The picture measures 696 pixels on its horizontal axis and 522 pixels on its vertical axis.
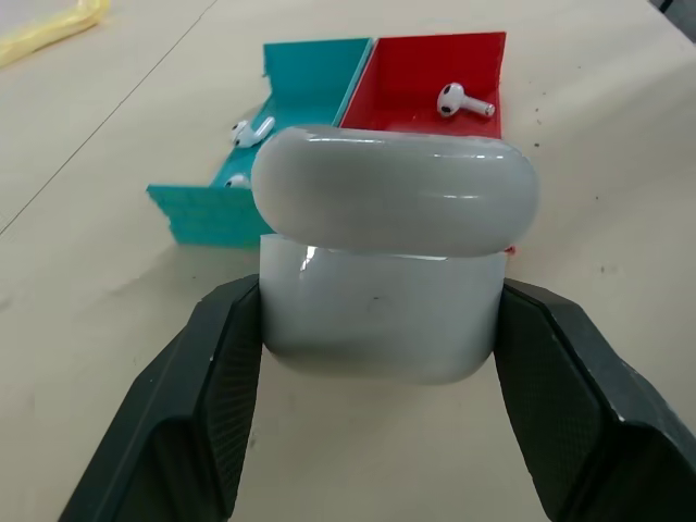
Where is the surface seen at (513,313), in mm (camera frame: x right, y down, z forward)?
(33, 10, 84)

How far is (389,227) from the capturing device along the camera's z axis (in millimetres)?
76

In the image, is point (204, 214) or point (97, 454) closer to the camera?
point (97, 454)

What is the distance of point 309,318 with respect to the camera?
85 mm

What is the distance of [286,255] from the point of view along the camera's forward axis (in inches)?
3.37

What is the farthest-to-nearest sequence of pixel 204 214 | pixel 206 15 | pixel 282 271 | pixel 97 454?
pixel 206 15
pixel 204 214
pixel 282 271
pixel 97 454

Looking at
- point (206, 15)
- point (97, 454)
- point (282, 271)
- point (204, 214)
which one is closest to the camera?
point (97, 454)

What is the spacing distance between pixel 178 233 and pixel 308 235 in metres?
0.215

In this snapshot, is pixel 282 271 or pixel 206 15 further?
pixel 206 15

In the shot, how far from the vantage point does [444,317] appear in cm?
8.2

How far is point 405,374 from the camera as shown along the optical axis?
0.084 metres

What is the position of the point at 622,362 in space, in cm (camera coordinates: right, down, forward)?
(4.1, 1.5, 6.3)

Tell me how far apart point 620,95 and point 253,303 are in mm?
371

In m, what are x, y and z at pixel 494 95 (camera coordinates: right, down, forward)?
(0.113, -0.130, 0.328)

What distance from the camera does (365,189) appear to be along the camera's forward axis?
0.075 m

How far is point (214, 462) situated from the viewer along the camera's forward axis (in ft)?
0.208

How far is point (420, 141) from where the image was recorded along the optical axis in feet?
0.257

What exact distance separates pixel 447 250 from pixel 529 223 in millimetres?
17

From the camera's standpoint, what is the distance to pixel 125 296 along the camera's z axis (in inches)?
10.08

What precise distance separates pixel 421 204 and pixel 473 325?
0.027m

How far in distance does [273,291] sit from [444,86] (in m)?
0.291

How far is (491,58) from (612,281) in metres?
0.188

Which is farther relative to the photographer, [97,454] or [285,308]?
[285,308]
